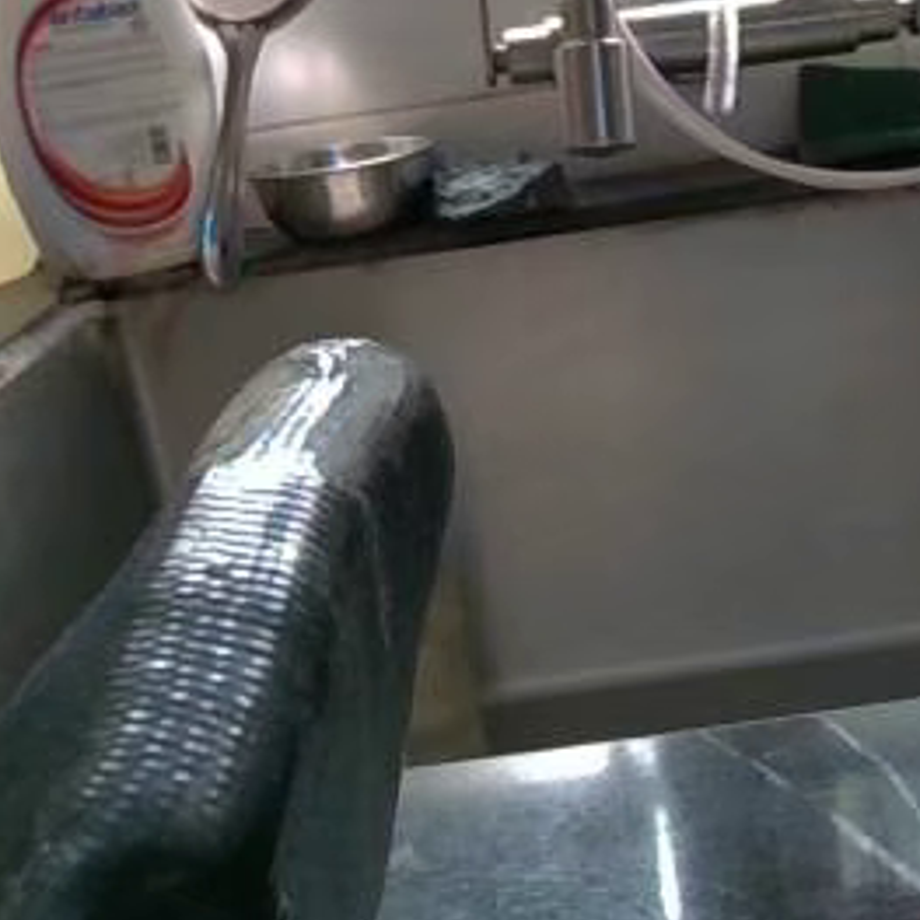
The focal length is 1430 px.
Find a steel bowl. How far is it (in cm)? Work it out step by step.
Pixel: (348, 190)
Opposite edges: (264, 203), (430, 176)
Size in the image = √((430 - 264)² + (203 - 176)²) = 168 px
True size ≈ 7.0 cm
Depth = focal length · true size / size in the image = 1430 · 7.0 / 168 = 59.6 cm
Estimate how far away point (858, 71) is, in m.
0.628
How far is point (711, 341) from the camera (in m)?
0.607
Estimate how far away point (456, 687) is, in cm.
59.2
